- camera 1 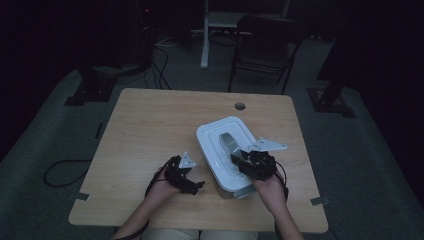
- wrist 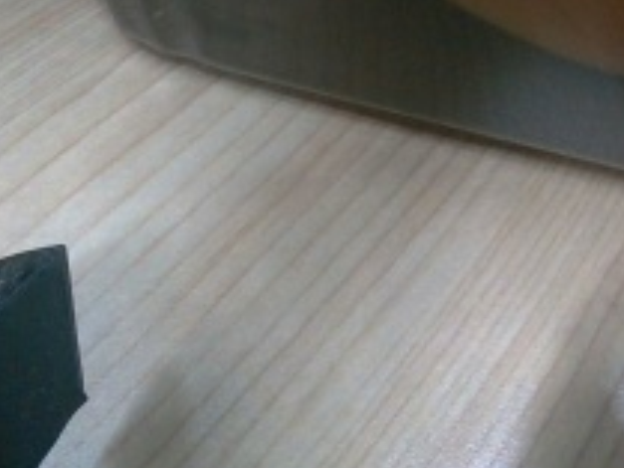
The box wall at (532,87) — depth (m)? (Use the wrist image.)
0.112 m.

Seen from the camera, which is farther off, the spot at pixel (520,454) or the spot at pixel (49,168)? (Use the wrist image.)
The spot at pixel (49,168).

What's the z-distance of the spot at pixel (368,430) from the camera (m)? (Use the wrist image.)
0.106 m.

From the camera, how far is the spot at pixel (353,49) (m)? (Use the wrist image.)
0.117 m.

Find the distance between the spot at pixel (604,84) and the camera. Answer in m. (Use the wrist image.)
0.107 m.

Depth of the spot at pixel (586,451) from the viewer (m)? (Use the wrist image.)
0.104 m.

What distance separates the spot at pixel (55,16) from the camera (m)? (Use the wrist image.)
0.149 m.

